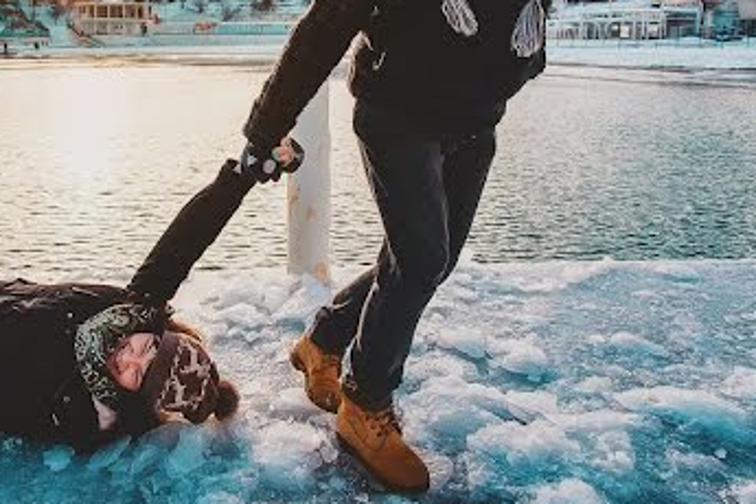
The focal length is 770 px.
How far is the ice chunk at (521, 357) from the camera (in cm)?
278.3
